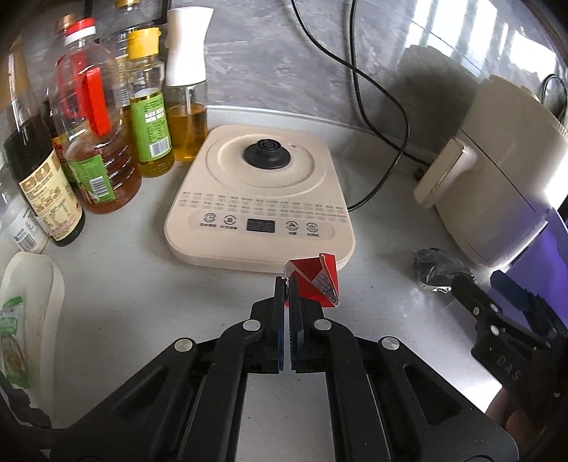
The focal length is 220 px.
In this image, the depth of the foil wrapper located at (438, 272) is roughly 17 cm.
The camera sees the folded red-and-white wrapper located at (317, 280) at a depth of 12 cm.
The picture puts pixel (184, 128) at a depth of 24 cm.
